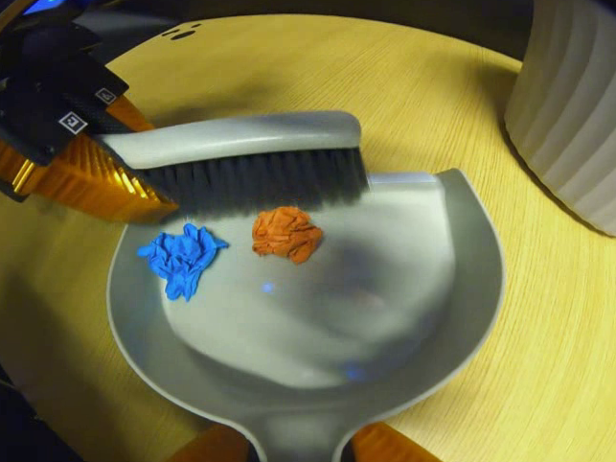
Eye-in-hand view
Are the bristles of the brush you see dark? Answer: Yes, the bristles are dark.
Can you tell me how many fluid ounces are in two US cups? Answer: Two US cups contain 16 US fluid ounces.
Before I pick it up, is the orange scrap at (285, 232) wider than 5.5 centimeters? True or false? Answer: False
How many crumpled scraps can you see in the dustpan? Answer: There are two crumpled scraps in the dustpan.
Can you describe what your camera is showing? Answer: A brush with dark bristles is held over a grey dustpan containing a blue and an orange crumpled scrap, on a table with a light wood-grain surface.
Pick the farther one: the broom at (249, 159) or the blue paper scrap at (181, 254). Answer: The blue paper scrap
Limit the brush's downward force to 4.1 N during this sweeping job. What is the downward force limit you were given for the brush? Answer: 4.1 N
